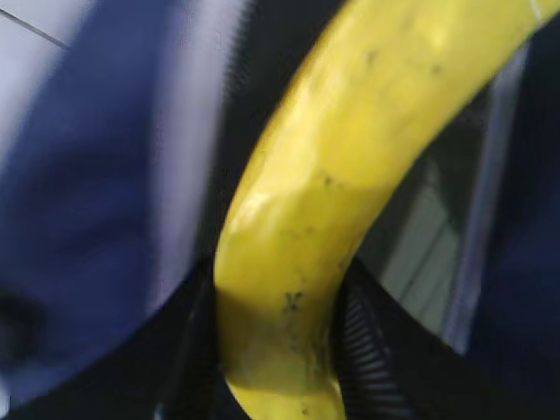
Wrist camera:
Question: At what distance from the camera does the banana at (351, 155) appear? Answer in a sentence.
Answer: It's 79 mm away.

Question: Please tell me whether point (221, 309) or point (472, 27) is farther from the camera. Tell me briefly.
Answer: Farther: point (221, 309)

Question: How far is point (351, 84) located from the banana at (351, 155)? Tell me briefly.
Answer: Straight line: 12 mm.

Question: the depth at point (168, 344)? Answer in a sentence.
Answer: The camera is 78 mm from point (168, 344).

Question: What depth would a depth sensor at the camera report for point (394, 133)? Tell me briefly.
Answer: Roughly 78 mm.

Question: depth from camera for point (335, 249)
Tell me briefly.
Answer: Roughly 89 mm from the viewpoint.

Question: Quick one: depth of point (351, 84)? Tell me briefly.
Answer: Close to 74 mm.

